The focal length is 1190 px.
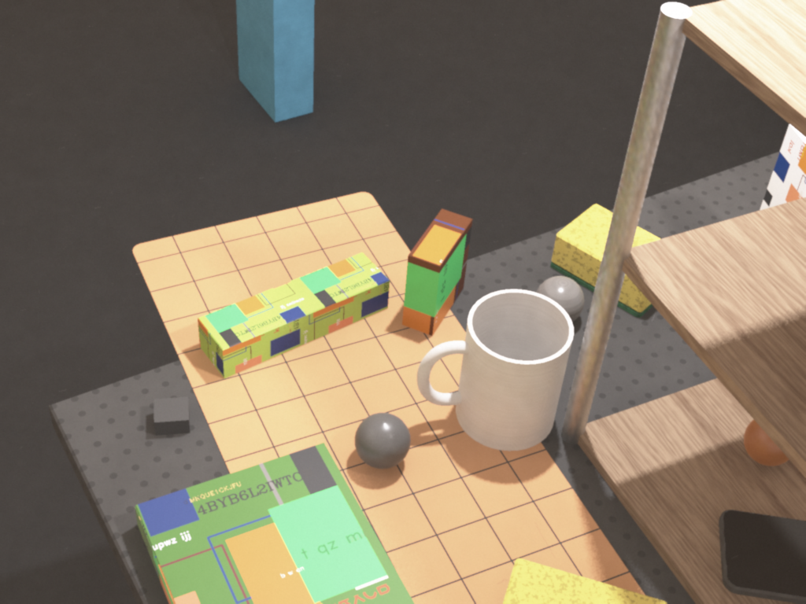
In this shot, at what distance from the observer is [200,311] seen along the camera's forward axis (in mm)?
1023

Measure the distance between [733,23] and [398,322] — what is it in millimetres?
436

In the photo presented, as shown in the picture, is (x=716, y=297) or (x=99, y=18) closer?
(x=716, y=297)

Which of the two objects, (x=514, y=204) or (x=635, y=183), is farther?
(x=514, y=204)

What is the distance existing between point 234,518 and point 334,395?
0.513 ft

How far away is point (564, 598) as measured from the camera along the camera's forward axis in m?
0.807

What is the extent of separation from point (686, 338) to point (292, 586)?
311 mm

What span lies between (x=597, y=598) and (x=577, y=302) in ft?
0.948

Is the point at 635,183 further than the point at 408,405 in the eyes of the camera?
No

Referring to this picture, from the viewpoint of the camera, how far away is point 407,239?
7.050ft

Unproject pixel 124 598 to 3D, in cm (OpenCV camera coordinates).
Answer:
(-36.9, 39.4, 157.8)

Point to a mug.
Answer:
(500,384)

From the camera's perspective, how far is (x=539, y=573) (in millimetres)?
820

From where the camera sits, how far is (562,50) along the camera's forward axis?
2.655 meters

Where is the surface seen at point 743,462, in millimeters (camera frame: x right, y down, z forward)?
(265, 125, 927)

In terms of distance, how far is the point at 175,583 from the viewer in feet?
2.627

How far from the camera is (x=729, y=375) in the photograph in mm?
735

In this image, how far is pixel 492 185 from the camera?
2280mm
